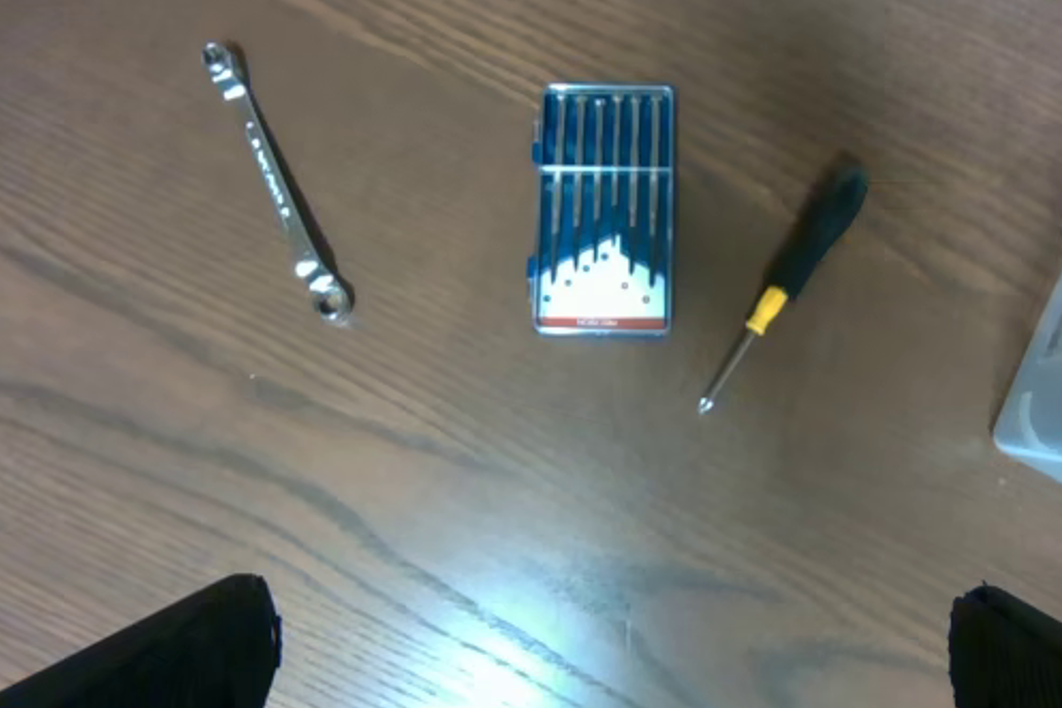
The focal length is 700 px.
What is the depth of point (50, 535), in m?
0.357
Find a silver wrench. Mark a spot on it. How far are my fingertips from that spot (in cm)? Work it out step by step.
Where the fingertips would meet: pixel (609, 618), depth ~ 9.5 cm
Silver wrench: pixel (328, 294), depth ~ 36.3 cm
Forward = object depth - fingertip depth = 36.3 - 9.5 = 26.8 cm
Right of the fingertips ~ -15.0 cm
Down from the fingertips ~ -7.5 cm
Total distance = sqrt(forward**2 + right**2 + down**2) = sqrt(26.8**2 + (-15.0)**2 + (-7.5)**2) = 31.6 cm
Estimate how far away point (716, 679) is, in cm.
34.6
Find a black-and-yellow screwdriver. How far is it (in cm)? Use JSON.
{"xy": [828, 219], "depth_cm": 36.6}
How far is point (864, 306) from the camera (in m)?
0.365
